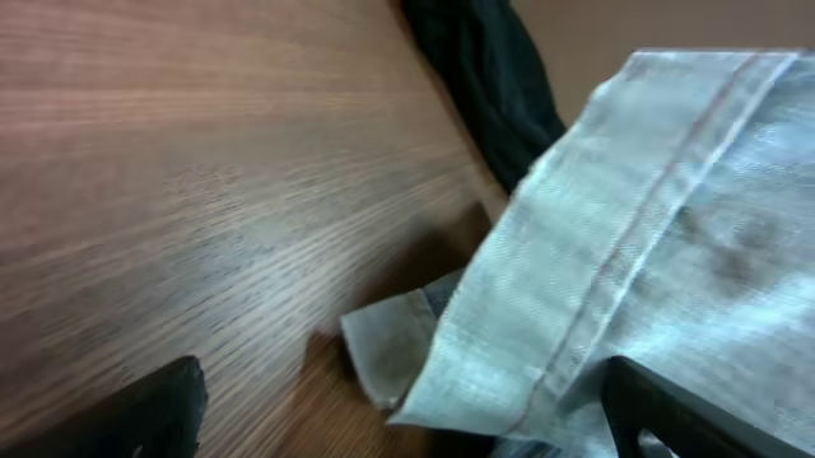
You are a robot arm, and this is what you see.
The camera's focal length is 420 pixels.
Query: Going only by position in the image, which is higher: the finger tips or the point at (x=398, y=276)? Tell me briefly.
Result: The point at (x=398, y=276) is higher in the image.
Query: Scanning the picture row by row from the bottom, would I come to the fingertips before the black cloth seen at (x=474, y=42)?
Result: Yes.
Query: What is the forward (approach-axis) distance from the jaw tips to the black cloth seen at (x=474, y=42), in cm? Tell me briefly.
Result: Approximately 30.8 centimeters.
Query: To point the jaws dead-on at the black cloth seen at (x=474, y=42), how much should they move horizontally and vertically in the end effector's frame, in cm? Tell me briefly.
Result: Move the gripper 5.5 centimeters right and 6.2 centimeters up.
